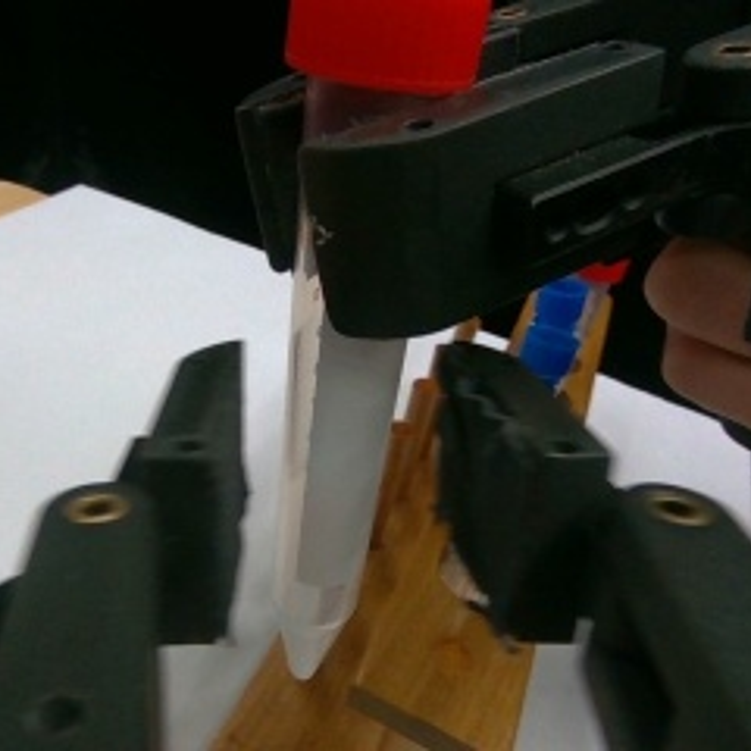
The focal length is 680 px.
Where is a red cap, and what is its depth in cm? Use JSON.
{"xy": [389, 45], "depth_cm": 7.3}
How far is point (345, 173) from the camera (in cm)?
7.0
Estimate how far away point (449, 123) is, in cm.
6.9
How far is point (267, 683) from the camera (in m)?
0.216
